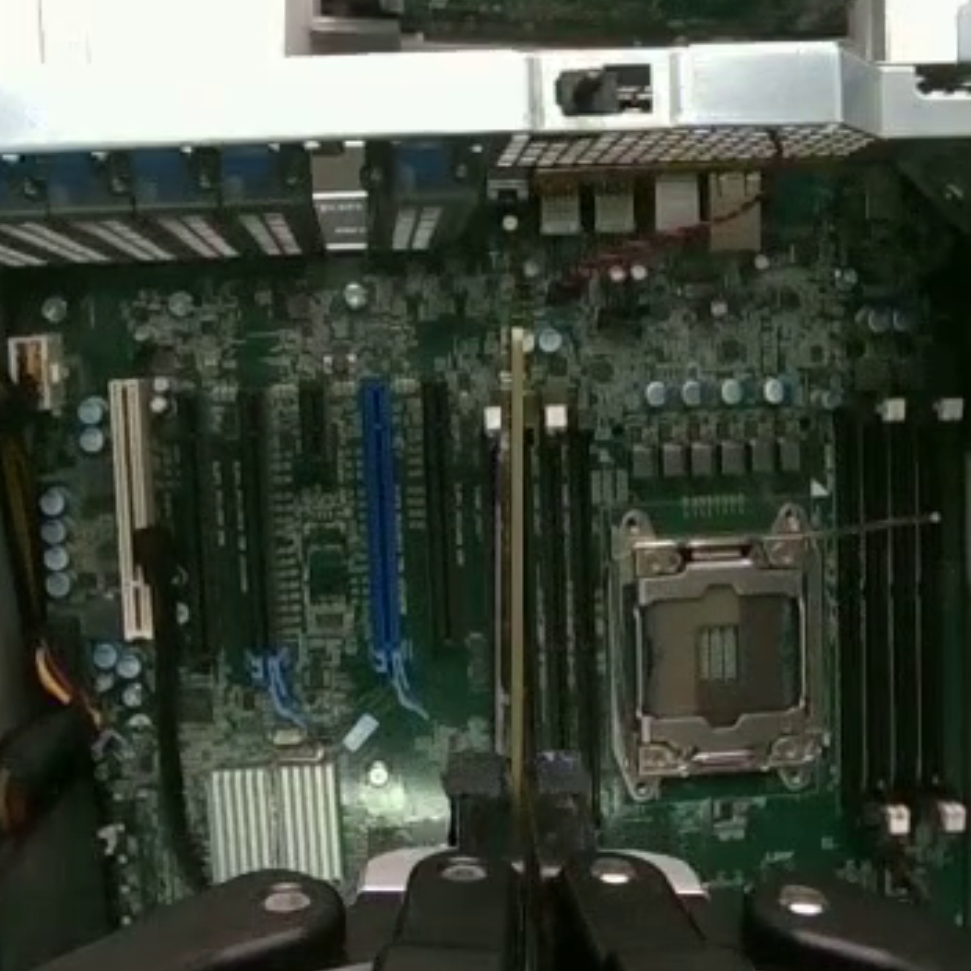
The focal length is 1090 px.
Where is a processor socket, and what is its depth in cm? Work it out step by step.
Location: (726, 612)
Edges: (715, 539), (727, 773)
Span in the image = √((727 - 715)² + (773 - 539)²) = 234 px
True span ≈ 8.3 cm
Depth = focal length × true span / span in the image = 1090 × 8.3 / 234 = 38.7 cm
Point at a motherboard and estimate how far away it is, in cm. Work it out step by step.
Location: (585, 482)
Edges: (42, 552), (958, 541)
Span in the image = √((958 - 42)² + (552 - 541)²) = 916 px
True span ≈ 31.7 cm
Depth = focal length × true span / span in the image = 1090 × 31.7 / 916 = 37.7 cm
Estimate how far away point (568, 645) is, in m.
0.38
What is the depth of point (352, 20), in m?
0.34
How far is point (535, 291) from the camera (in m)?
0.37
